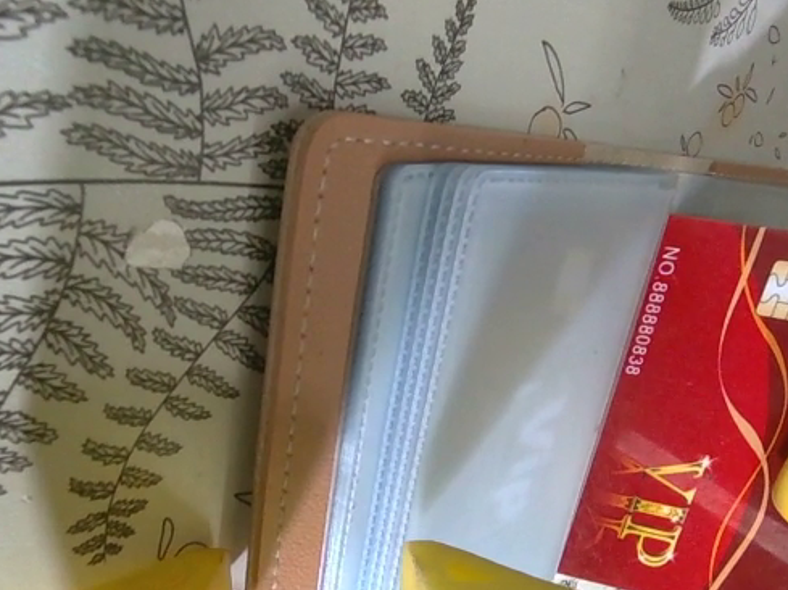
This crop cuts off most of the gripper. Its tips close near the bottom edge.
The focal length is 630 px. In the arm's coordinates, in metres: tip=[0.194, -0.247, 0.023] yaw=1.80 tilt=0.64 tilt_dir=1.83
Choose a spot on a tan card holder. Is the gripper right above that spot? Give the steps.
Tan card holder: pixel (340, 150)
Where the gripper would land: (310, 568)
Error right in the image ≈ 0.007 m
Error up in the image ≈ 0.060 m
Image right, in the arm's axes = (cos(yaw), sin(yaw)) = (cos(1.80), sin(1.80)) = (-0.227, 0.974)
Image up, in the arm's axes = (-sin(yaw), cos(yaw)) = (-0.974, -0.227)
Move = error right × image right + error up × image up = 0.007 × (-0.227, 0.974) + 0.060 × (-0.974, -0.227) = (-0.060, -0.007) m
Goal = tip + move = (0.194, -0.247) + (-0.060, -0.007) = (0.134, -0.254) m
Distance to move = √((-0.060)² + (-0.007)²) = 0.060 m
Lined up (within 0.02 m)? 0.060 ≥ 0.02, so no
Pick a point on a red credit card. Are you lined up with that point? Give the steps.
Red credit card: pixel (677, 523)
Where the gripper would land: (310, 568)
Error right in the image ≈ 0.078 m
Error up in the image ≈ -0.017 m (measured parallel to the ground, though from here the point appears above the landing spot)
Image right, in the arm's axes = (cos(yaw), sin(yaw)) = (cos(1.80), sin(1.80)) = (-0.227, 0.974)
Image up, in the arm's axes = (-sin(yaw), cos(yaw)) = (-0.974, -0.227)
Move = error right × image right + error up × image up = 0.078 × (-0.227, 0.974) + (-0.017) × (-0.974, -0.227) = (-0.001, 0.080) m
Goal = tip + move = (0.194, -0.247) + (-0.001, 0.080) = (0.193, -0.167) m
Distance to move = √((-0.001)² + 0.080²) = 0.080 m
Lined up (within 0.02 m)? 0.080 ≥ 0.02, so no
